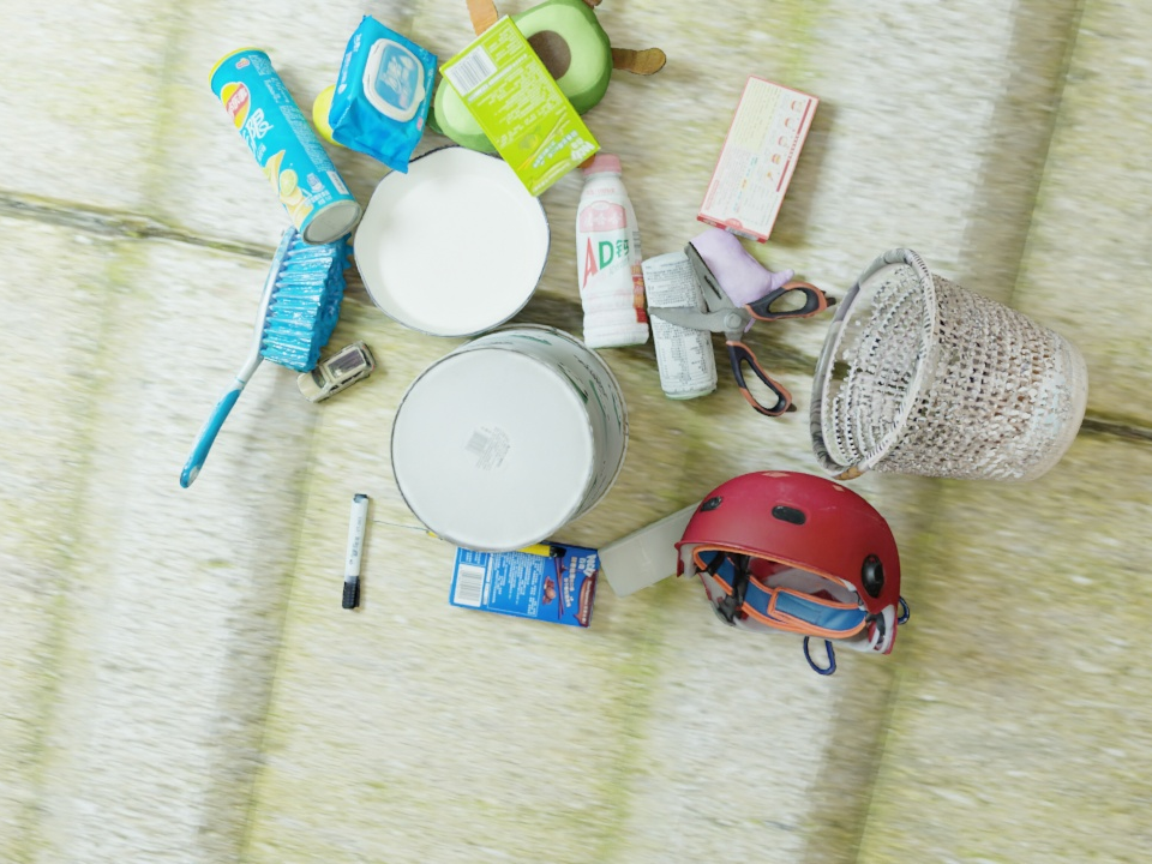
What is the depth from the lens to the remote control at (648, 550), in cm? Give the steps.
Edges: (598, 552), (699, 504)
Physical size parallel to the image plane ≈ 11.8 cm
Size in pixels = √((699 − 598)² + (552 − 504)²) = 112 px
Focal length ≈ 1100 px
Depth = focal length × physical size / size in pixels = 1100 × 11.8 / 112 = 115.9 cm
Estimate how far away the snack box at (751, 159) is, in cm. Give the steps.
Edges: (784, 86), (732, 231)
Physical size parallel to the image plane ≈ 15.8 cm
Size in pixels = √((784 − 732)² + (231 − 86)²) = 154 px
Depth = focal length × physical size / size in pixels = 1100 × 15.8 / 154 = 112.9 cm
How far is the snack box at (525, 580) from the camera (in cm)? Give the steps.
Edges: (454, 566), (595, 589)
Physical size parallel to the image plane ≈ 15.6 cm
Size in pixels = √((595 − 454)² + (589 − 566)²) = 143 px
Depth = focal length × physical size / size in pixels = 1100 × 15.6 / 143 = 120.0 cm
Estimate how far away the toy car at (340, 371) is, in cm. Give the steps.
Edges: (301, 393), (372, 353)
Physical size parallel to the image plane ≈ 8.9 cm
Size in pixels = √((372 − 301)² + (393 − 353)²) = 81 px
Depth = focal length × physical size / size in pixels = 1100 × 8.9 / 81 = 120.9 cm
